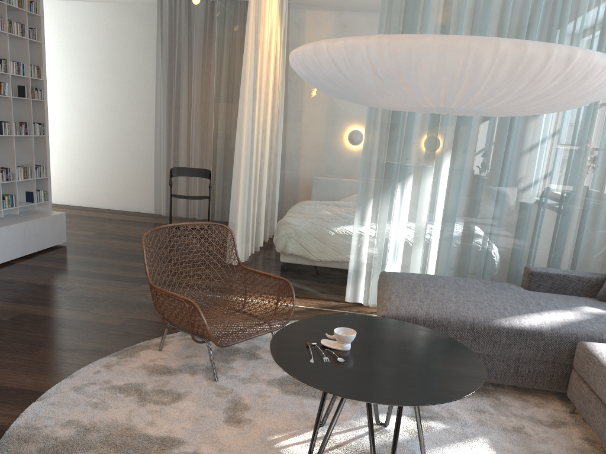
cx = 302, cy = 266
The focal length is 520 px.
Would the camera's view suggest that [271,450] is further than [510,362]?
No

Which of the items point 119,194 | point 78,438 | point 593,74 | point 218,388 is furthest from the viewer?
point 119,194

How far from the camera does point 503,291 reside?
3.25 metres

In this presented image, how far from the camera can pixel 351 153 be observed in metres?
3.70

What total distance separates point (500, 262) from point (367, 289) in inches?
38.0

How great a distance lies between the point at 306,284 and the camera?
3975 millimetres

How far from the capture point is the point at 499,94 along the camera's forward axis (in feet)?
6.32

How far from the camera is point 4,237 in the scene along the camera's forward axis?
14.6 ft

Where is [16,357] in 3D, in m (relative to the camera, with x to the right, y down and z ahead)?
(-1.55, 0.49, 2.84)

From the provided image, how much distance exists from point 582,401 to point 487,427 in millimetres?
460

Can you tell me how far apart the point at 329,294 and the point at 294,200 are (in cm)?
75

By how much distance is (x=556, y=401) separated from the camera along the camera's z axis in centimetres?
280

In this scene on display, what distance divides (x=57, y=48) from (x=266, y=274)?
5.88m

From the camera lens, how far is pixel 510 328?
8.82 feet

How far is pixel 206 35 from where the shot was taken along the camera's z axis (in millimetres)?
6492

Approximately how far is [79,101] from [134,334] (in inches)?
208

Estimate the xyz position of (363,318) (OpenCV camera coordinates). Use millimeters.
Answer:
(283, 245, 2466)

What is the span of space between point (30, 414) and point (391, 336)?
1.62 metres

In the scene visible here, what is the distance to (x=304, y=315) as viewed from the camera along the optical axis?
3.83 metres

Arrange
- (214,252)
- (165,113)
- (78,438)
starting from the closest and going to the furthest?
1. (78,438)
2. (214,252)
3. (165,113)

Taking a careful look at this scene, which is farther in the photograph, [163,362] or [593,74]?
[163,362]

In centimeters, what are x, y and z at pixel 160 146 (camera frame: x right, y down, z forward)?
(-190, -160, 695)

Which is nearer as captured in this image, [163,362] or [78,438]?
[78,438]
